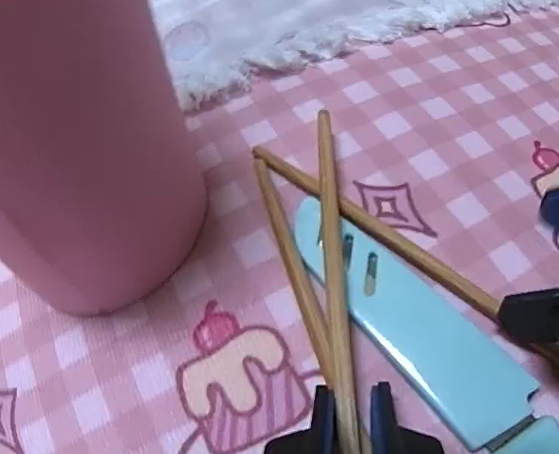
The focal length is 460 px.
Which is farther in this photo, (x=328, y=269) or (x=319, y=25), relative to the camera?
(x=319, y=25)

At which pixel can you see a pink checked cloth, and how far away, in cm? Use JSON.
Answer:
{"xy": [46, 442], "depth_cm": 12.5}

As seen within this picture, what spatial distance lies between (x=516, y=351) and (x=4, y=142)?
149 mm

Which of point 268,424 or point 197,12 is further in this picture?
point 197,12

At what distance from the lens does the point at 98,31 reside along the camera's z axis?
0.288 feet

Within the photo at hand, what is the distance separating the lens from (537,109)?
18.3cm

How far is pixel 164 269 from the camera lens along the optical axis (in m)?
0.150

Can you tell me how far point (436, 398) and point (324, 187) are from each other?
0.263 ft

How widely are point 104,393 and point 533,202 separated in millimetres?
166

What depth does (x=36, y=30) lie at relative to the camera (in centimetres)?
7.5

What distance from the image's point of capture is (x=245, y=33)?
0.742 feet

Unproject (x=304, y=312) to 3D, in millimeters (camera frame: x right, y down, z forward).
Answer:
(7, 26, 138)

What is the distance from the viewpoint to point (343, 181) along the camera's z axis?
0.168 m

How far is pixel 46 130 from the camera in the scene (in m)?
0.090

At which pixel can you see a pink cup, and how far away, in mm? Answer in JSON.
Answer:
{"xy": [46, 143], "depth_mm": 92}

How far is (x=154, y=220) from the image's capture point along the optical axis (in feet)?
0.444

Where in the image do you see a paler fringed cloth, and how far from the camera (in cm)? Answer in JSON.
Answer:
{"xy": [315, 1], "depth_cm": 24.0}

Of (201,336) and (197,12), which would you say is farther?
(197,12)

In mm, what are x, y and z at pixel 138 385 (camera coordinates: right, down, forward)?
(-45, 48, 133)

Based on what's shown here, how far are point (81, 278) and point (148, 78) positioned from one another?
61mm

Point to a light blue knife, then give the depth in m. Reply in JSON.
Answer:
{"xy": [442, 367], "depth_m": 0.120}
